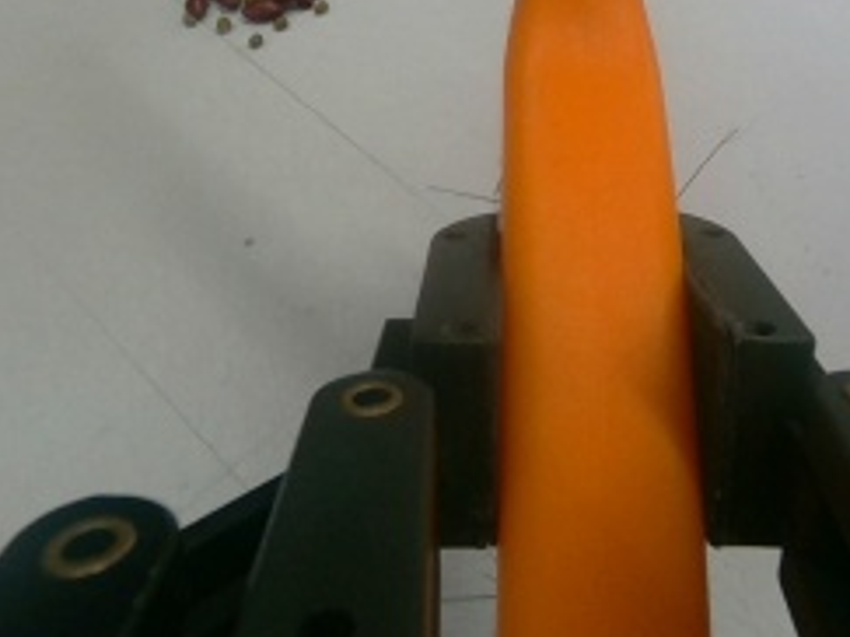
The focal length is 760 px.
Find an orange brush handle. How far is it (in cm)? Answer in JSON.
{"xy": [599, 481], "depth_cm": 7.9}
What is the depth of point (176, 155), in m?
0.240
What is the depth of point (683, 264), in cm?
9.3
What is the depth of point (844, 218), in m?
0.253
